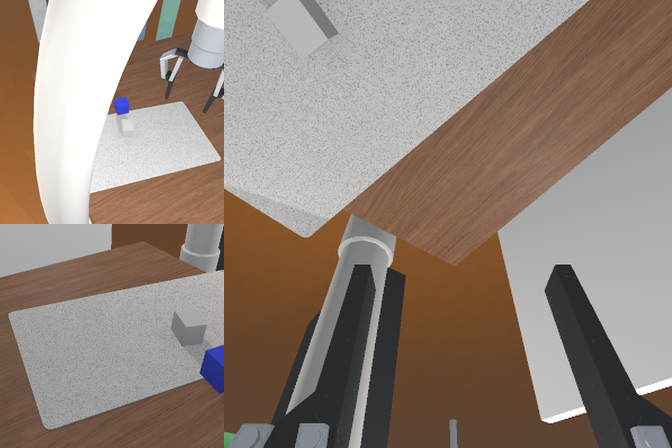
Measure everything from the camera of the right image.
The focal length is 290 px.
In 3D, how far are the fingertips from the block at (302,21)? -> 270 mm
